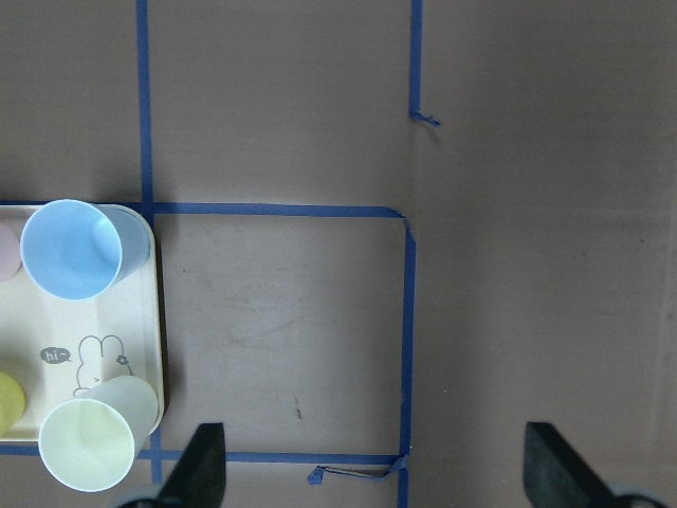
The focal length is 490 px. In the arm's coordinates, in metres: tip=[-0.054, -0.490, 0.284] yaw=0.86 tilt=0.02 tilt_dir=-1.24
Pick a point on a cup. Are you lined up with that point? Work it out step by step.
Cup: at (92, 436)
Where the gripper would land: (357, 280)
Offset right in the picture ~ -0.225 m
Offset up in the picture ~ -0.123 m
Picture right, in the arm's axes = (cos(yaw), sin(yaw)) = (cos(0.86), sin(0.86)) = (0.652, 0.758)
Picture up, in the arm's axes = (-sin(yaw), cos(yaw)) = (-0.758, 0.652)
Move = offset right * picture right + offset up * picture up = -0.225 * (0.652, 0.758) + (-0.123) * (-0.758, 0.652) = (-0.053, -0.251) m
Target = tip + move = (-0.054, -0.490) + (-0.053, -0.251) = (-0.107, -0.741) m
Distance to move = sqrt((-0.053)**2 + (-0.251)**2) = 0.257 m
Lined up (within 0.02 m)? 0.257 >= 0.02, so no
